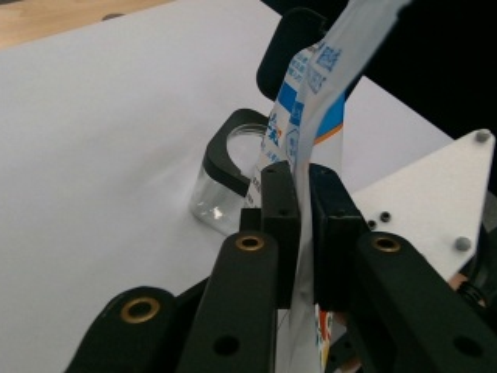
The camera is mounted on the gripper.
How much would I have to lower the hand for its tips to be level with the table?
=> The drop is 17.8 cm.
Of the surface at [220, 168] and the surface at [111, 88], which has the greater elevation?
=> The surface at [220, 168] is higher.
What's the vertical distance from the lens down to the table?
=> It's 26.2 cm up.
